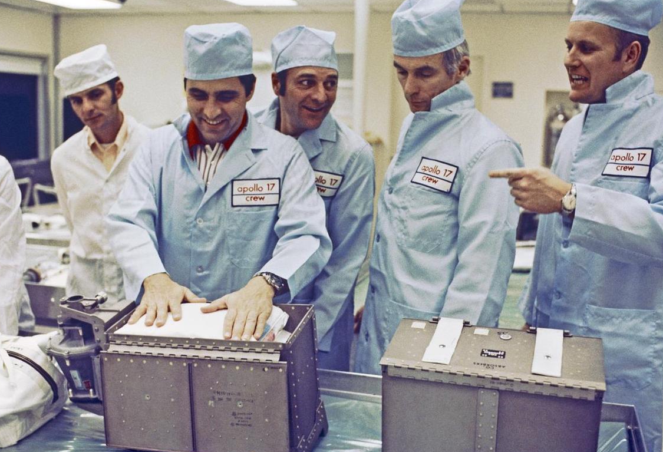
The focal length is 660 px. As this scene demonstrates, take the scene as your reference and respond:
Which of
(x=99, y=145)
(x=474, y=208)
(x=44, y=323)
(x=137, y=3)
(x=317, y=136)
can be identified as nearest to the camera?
(x=474, y=208)

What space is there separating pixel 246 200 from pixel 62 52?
3.56 meters

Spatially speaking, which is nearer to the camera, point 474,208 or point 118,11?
point 474,208

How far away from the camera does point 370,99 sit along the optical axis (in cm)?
672

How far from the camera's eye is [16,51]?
3380 millimetres

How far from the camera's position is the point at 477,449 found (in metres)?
1.14

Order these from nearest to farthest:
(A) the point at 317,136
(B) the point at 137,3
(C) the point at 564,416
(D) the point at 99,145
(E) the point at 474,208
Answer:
(C) the point at 564,416 < (E) the point at 474,208 < (A) the point at 317,136 < (D) the point at 99,145 < (B) the point at 137,3

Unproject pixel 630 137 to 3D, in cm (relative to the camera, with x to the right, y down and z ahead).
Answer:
(72, -21, 157)

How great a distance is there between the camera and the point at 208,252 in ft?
5.56

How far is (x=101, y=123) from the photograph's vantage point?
8.06 feet

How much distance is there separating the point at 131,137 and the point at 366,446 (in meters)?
1.62

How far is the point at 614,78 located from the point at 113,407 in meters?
1.36

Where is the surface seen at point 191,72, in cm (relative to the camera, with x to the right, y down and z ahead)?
(-35, -39, 165)

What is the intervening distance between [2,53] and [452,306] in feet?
8.52

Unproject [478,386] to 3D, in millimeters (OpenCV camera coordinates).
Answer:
(249, 272, 1114)

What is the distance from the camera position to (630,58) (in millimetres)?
1585

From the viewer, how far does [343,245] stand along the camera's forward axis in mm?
1917

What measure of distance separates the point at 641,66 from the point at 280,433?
1.25 metres

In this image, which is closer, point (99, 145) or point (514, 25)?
point (99, 145)

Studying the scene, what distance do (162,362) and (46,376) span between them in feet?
1.24

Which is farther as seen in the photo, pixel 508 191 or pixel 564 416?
pixel 508 191

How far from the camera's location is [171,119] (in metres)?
7.14

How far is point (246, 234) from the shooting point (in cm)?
169
